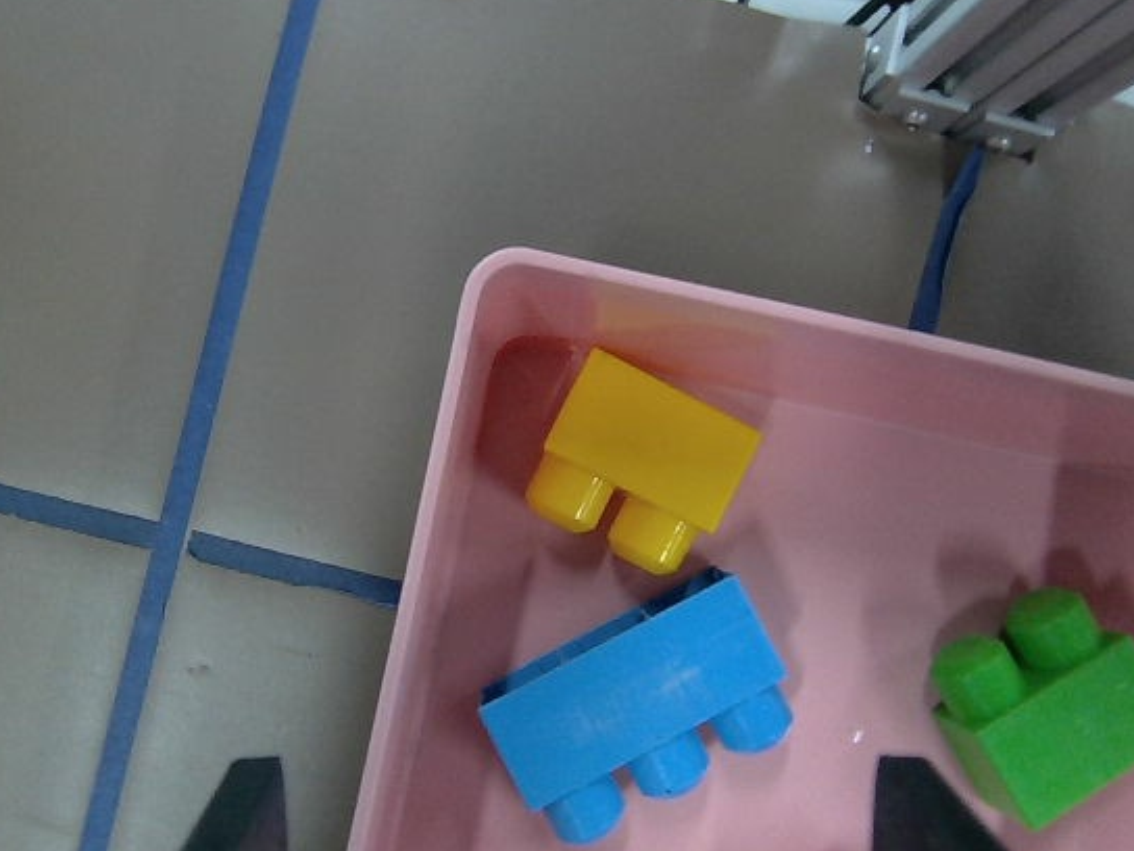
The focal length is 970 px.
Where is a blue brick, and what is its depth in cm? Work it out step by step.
Location: (624, 695)
Edges: (513, 777), (769, 642)
Size in the image = √((769 - 513)² + (777 - 642)²) = 289 px
True size ≈ 9.4 cm
Distance = focal length · true size / size in the image = 970 · 9.4 / 289 = 31.6 cm
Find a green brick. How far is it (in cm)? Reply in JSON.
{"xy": [1051, 712], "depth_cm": 31.7}
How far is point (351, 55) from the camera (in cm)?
35.4
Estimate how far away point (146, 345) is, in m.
0.349
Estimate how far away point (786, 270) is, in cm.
35.6
